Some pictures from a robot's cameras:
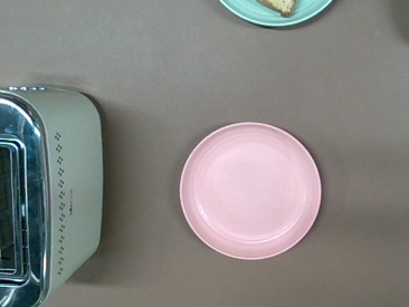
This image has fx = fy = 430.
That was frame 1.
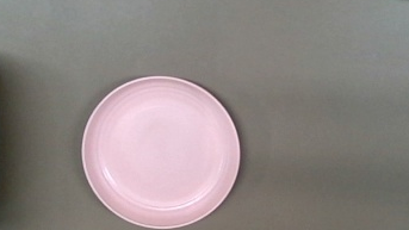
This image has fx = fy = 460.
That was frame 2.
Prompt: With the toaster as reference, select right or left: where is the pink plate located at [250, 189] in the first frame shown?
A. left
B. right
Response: B. right

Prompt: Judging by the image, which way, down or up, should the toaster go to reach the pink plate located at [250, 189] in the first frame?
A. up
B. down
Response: B. down

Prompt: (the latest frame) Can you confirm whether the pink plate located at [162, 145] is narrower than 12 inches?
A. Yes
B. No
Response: A. Yes

